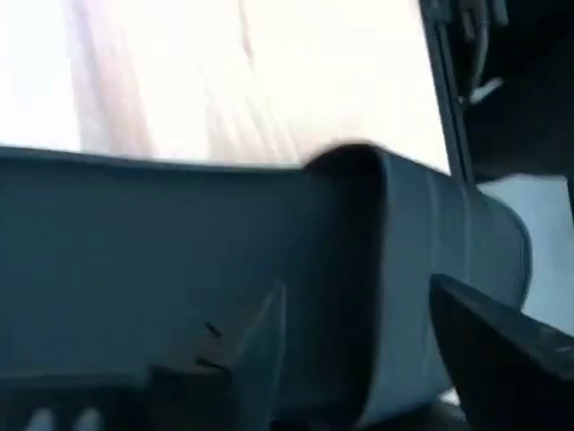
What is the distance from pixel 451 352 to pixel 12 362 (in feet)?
0.44

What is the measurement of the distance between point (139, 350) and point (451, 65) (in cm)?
22.1

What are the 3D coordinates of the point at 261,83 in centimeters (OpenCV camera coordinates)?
(-1.1, -5.9, 17.4)

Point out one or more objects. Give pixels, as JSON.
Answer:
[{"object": "slide", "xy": [385, 275]}]

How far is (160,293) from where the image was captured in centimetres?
14.9

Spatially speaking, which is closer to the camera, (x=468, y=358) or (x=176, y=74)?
(x=468, y=358)

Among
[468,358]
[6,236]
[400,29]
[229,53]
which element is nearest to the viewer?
[468,358]

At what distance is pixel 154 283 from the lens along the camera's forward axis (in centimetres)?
14.9

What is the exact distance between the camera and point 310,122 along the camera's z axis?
182 millimetres

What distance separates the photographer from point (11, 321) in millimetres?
131

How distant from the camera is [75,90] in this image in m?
0.14

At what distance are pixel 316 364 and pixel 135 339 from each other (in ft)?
0.22

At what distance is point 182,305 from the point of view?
0.15m

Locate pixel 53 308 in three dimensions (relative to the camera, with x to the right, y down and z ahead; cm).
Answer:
(-7.8, 3.1, 13.6)

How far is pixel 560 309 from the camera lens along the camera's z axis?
4.851 feet

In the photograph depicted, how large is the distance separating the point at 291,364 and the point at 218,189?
75 mm

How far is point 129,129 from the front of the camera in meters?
0.15

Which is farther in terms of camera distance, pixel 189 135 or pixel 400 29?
pixel 400 29
